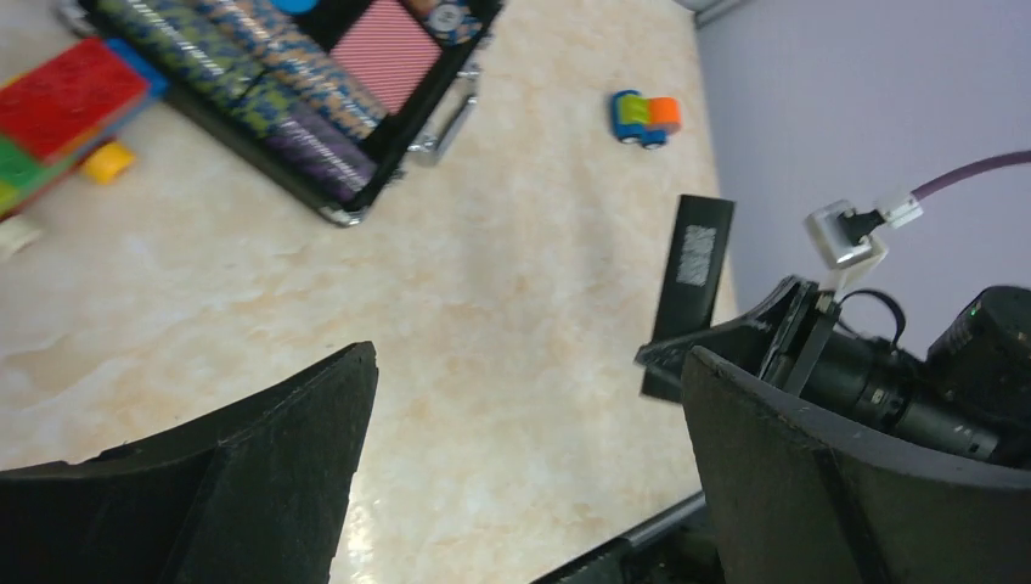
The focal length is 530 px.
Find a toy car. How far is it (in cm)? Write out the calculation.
Pixel: (646, 118)
Opposite edges: (639, 142), (648, 99)
Apparent size = √((648 − 639)² + (142 − 99)²) = 44 px
Physical size ≈ 5.2 cm
Depth = focal length × physical size / apparent size = 530 × 5.2 / 44 = 62.6 cm
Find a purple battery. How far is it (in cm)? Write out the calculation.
Pixel: (305, 139)
Opposite edges: (305, 173), (339, 132)
Apparent size = √((339 − 305)² + (173 − 132)²) = 53 px
Physical size ≈ 3.7 cm
Depth = focal length × physical size / apparent size = 530 × 3.7 / 53 = 37.0 cm
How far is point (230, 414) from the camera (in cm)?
9.3
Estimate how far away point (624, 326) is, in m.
0.615
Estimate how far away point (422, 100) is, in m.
0.430
